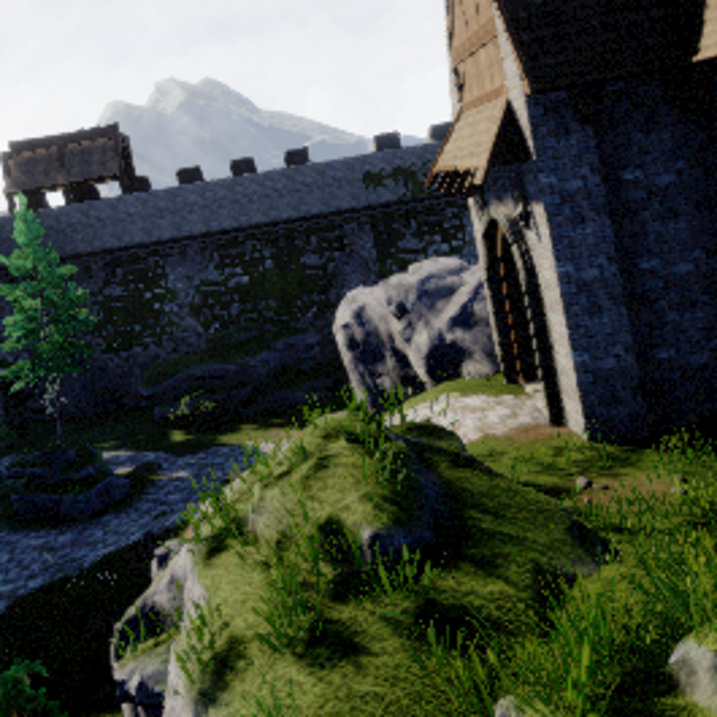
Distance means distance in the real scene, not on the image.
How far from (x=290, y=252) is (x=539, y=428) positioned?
28035 millimetres

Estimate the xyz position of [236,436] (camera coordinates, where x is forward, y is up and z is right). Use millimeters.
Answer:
(34854, -2826, -4922)

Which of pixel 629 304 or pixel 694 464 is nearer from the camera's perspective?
pixel 694 464

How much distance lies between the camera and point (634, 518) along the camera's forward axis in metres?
12.8

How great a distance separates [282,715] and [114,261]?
3750 centimetres

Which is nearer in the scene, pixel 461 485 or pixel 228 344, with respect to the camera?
pixel 461 485

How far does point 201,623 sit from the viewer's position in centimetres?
1007

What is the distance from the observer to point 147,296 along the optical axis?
43245 millimetres

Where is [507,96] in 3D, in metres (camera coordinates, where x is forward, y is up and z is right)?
(15.30, 4.69, 2.60)

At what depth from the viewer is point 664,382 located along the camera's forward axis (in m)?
15.8

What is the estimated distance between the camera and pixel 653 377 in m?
15.7

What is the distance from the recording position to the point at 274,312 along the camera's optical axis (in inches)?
1728

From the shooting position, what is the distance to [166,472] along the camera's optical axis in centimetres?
3115

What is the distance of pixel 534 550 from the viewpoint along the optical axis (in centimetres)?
1057

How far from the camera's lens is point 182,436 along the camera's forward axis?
35.4 metres

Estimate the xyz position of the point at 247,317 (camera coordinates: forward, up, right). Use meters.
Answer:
(43.82, 2.19, -5.72)

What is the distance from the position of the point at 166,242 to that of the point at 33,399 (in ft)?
35.0

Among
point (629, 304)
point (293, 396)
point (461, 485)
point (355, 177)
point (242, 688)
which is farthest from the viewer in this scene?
point (355, 177)

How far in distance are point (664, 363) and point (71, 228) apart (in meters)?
33.2

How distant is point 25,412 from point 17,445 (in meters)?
6.51

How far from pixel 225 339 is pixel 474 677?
32191mm

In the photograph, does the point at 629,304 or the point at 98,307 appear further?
the point at 98,307

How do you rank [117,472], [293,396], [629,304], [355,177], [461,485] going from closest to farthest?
[461,485], [629,304], [117,472], [293,396], [355,177]
